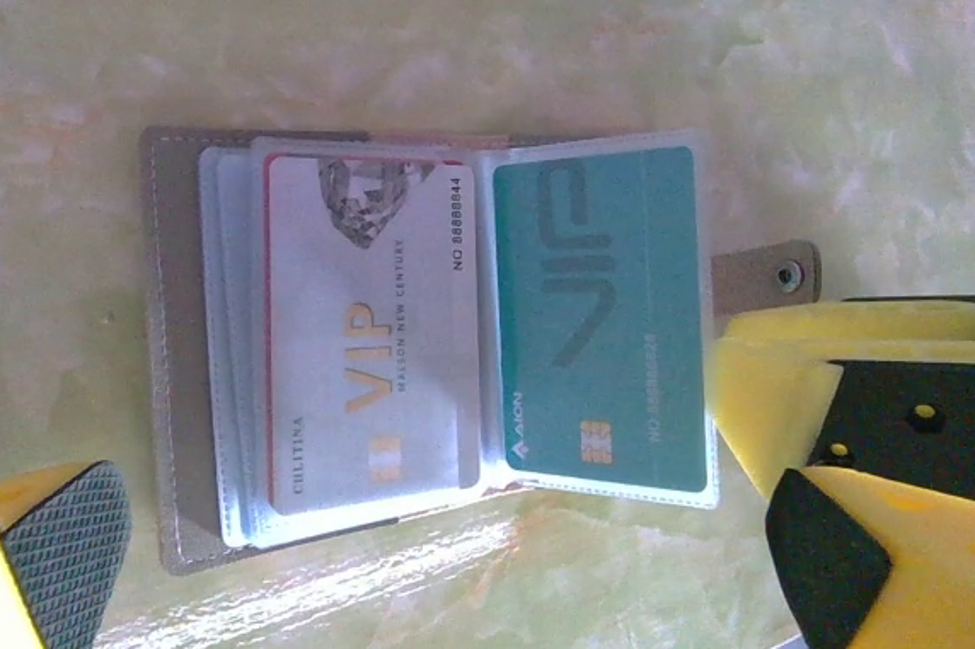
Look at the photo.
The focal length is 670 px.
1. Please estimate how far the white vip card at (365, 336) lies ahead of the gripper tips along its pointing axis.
2.6 in.
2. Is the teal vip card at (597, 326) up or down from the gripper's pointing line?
To aim directly at the teal vip card at (597, 326), the end effector must shift, in its own frame, down.
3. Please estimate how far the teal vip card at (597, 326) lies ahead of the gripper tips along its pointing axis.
2.7 in.
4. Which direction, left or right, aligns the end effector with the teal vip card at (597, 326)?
I'd say right.
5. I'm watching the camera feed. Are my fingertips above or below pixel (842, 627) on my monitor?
The fingertips appear above pixel (842, 627) in the frame.
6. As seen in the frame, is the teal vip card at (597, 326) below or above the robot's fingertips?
In the frame, the teal vip card at (597, 326) is above the robot's fingertips.
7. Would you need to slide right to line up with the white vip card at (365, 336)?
No
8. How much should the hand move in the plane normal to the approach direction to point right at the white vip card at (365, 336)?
It's 0.8 in to the left and 1.1 in down in the gripper's frame.
